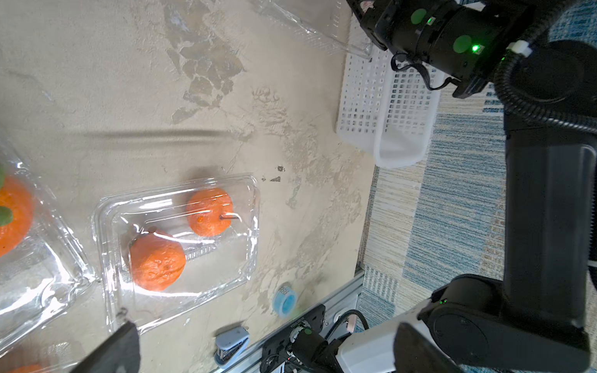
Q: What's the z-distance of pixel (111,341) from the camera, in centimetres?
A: Roughly 7.3 cm.
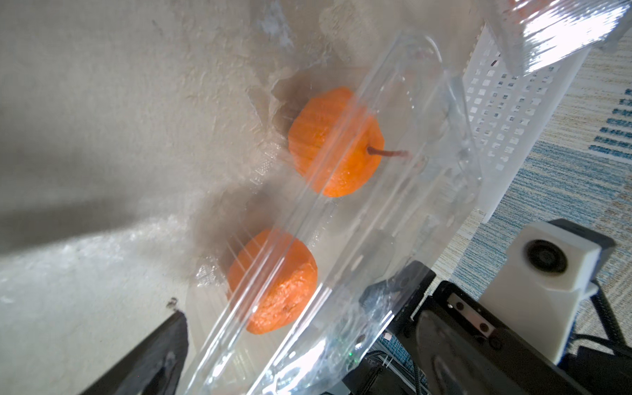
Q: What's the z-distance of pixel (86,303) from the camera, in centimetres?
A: Roughly 9.7 cm.
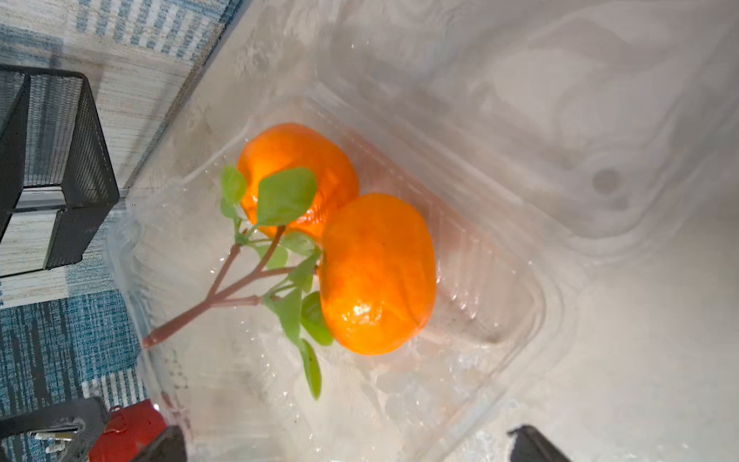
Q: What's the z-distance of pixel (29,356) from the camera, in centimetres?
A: Roughly 56.3 cm.
